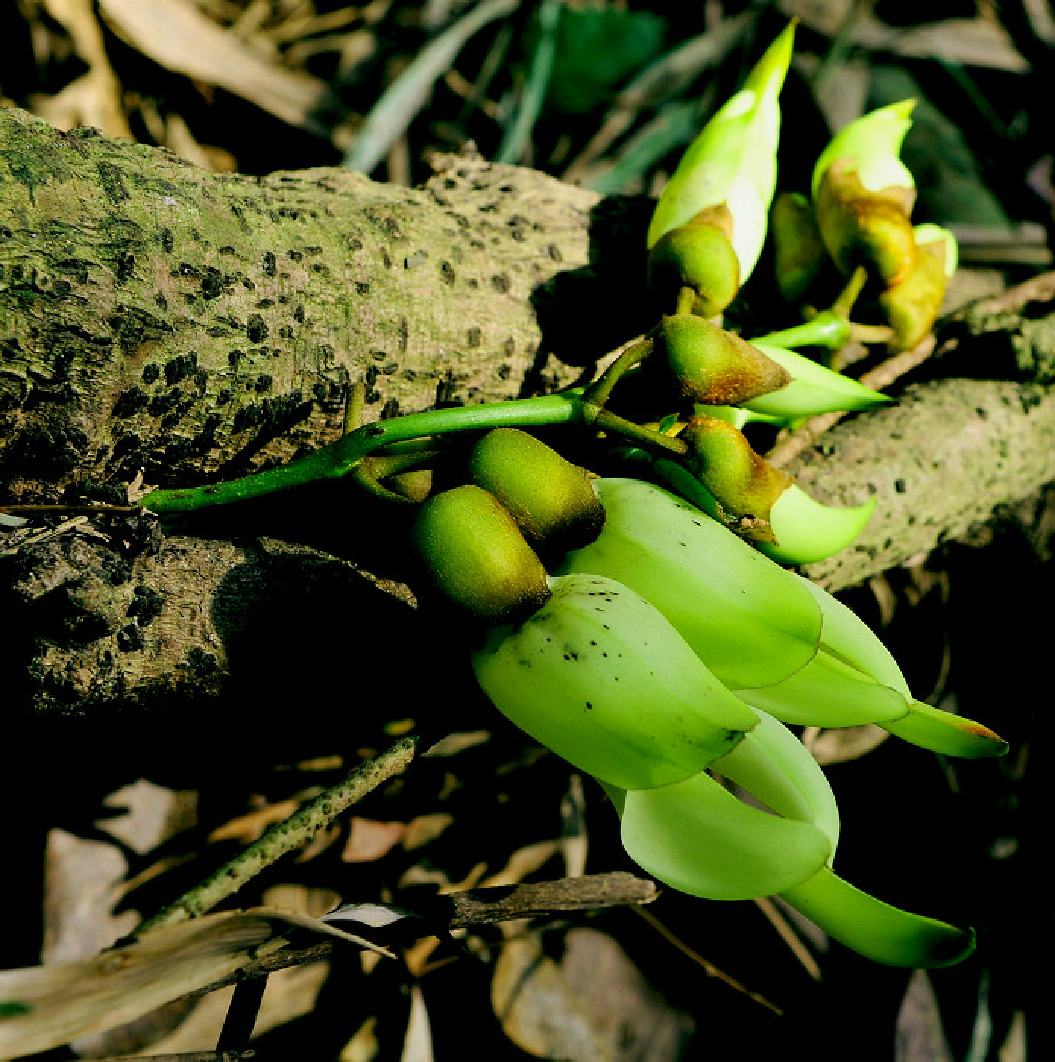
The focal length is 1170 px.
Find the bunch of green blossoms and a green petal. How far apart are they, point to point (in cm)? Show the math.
Bunch of green blossoms: at (689, 533), depth: about 14.2 cm
Green petal: at (609, 684), depth: about 13.0 cm
Gap across the image: about 2.0 cm
Depth gap = 14.2 - 13.0 = 1.2 cm
Straight-line distance = sqrt(gap across the image^2 + depth gap^2) = sqrt(2.0^2 + 1.2^2) = 2.3 cm
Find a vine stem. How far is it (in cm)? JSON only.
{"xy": [368, 443], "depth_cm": 14.1}
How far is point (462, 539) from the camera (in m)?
0.13
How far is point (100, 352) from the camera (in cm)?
14.6
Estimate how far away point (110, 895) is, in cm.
19.4
